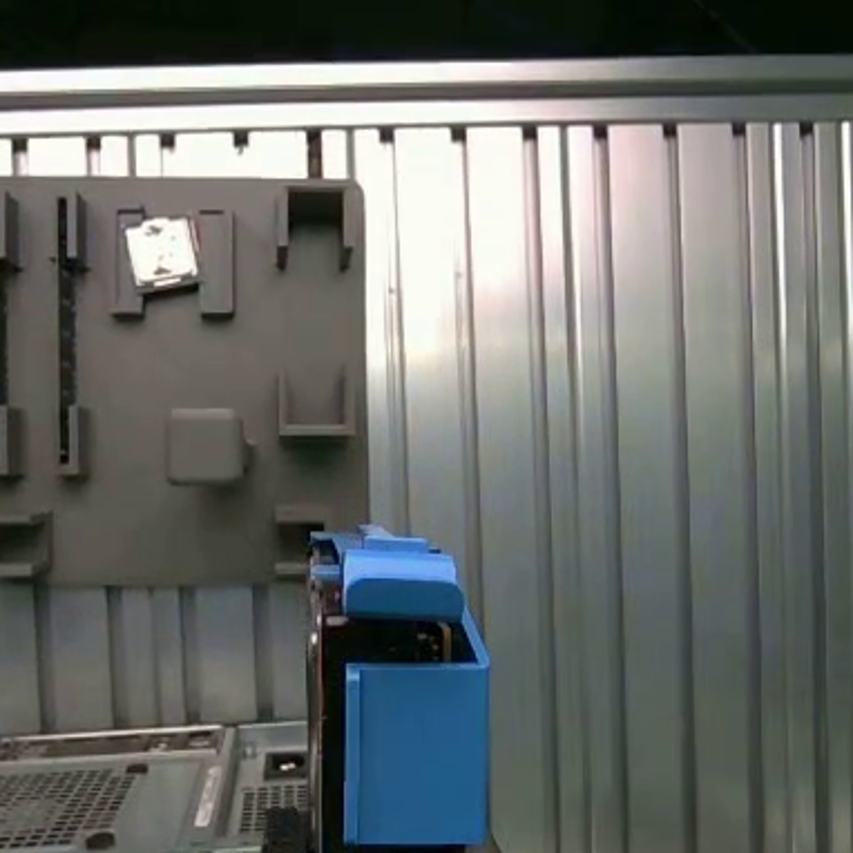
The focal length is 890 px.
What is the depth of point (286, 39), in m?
1.308
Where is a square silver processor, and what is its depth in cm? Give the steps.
Pixel: (161, 244)
Opposite edges: (158, 217), (168, 290)
Size in the image = √((168 − 158)² + (290 − 217)²) = 74 px
True size ≈ 3.8 cm
Distance from the camera = focal length × true size ÷ size in the image = 890 × 3.8 ÷ 74 = 45.7 cm
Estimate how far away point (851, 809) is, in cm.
50.8
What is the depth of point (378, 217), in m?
0.485
